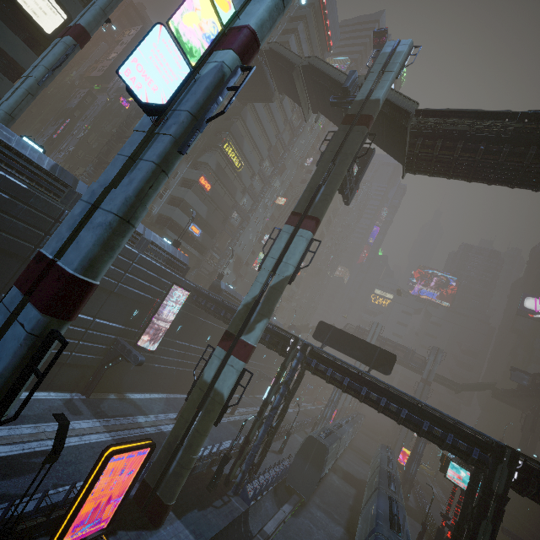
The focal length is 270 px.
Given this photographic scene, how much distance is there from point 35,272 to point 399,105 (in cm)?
2378

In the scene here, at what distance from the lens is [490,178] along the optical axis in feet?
62.3

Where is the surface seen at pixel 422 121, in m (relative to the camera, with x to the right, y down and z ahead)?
(10.99, -10.69, 19.48)

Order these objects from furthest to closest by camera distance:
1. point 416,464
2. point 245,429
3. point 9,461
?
point 416,464, point 245,429, point 9,461

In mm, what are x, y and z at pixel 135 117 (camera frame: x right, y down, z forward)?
(-16900, -19125, 33906)

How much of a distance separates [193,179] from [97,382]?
25827 millimetres

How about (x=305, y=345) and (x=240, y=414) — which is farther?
(x=240, y=414)

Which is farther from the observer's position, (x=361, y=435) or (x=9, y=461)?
(x=361, y=435)

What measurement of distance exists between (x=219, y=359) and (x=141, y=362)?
885 cm

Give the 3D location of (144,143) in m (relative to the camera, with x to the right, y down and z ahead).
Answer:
(-3.81, -3.84, 8.21)

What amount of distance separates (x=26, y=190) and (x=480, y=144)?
2821 cm

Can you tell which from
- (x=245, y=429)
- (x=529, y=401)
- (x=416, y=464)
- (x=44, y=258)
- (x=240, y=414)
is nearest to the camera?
(x=44, y=258)

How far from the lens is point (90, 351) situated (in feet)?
69.7

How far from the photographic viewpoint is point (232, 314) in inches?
1032

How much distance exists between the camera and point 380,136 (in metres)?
24.2

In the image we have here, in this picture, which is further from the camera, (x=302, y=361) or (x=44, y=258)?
(x=302, y=361)

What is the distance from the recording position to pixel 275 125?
45719 mm

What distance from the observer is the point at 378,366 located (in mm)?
24406

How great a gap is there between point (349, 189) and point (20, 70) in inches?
1145

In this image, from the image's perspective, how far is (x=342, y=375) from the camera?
20.6 m

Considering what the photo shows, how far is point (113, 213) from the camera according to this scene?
698cm

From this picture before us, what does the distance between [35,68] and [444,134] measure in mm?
26668

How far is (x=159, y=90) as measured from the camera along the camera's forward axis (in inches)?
295
